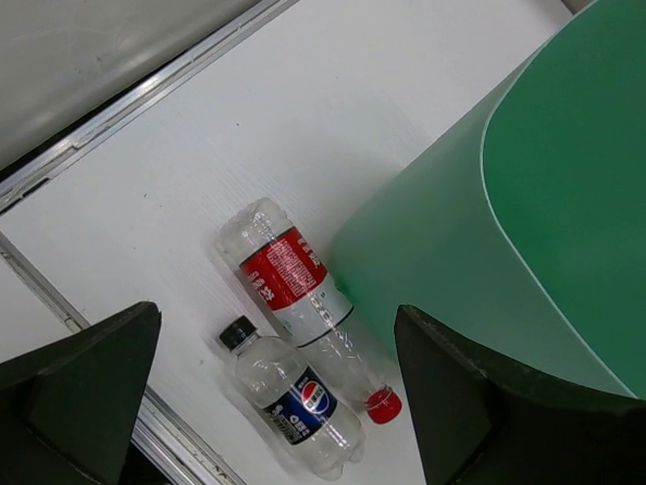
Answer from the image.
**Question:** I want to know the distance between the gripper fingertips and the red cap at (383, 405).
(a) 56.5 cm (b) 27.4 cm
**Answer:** b

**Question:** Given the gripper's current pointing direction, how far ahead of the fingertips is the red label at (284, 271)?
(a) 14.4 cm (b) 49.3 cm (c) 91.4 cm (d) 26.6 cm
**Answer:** a

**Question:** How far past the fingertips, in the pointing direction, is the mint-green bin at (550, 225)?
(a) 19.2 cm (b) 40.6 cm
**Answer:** a

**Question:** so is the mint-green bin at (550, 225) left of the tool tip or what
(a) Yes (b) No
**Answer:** b

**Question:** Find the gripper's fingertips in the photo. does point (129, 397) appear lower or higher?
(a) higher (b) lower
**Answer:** b

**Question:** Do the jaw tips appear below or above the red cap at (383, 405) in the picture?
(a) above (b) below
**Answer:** a

